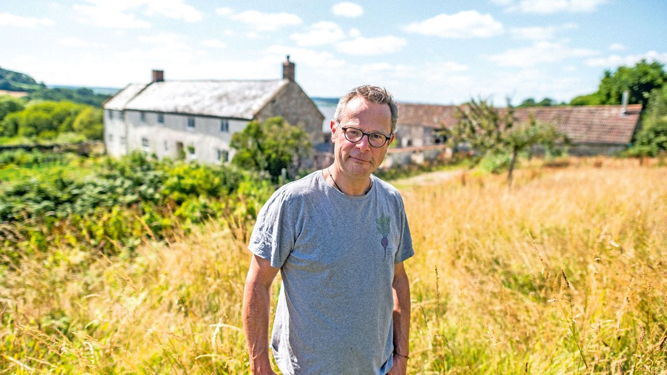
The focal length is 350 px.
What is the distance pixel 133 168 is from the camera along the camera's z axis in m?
7.19

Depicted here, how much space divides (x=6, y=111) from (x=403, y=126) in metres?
41.7

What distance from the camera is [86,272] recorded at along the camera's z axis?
4000mm

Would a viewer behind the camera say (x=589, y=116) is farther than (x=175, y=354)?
Yes

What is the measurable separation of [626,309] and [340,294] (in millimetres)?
2160

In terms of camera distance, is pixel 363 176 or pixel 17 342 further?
pixel 17 342

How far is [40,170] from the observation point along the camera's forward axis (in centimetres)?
702

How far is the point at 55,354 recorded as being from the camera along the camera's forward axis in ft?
8.43

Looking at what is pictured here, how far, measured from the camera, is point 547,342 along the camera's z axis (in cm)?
259

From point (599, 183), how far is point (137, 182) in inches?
376

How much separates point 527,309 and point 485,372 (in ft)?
3.06

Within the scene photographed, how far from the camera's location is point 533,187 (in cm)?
942

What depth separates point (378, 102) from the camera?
5.18 ft

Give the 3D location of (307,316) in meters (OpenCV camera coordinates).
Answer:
(-0.12, 0.58, 1.58)

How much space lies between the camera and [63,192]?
5832 millimetres

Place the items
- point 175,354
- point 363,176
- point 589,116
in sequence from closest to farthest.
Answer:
point 363,176 < point 175,354 < point 589,116

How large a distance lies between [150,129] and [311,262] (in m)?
30.5

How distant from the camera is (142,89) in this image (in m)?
32.1

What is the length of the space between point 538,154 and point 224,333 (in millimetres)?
30183

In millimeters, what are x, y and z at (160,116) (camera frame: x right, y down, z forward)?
(-13111, -5382, 26812)

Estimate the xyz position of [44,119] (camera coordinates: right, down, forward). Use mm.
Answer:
(-33137, -7785, 40562)

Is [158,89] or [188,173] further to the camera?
[158,89]

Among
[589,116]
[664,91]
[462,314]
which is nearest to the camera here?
[462,314]
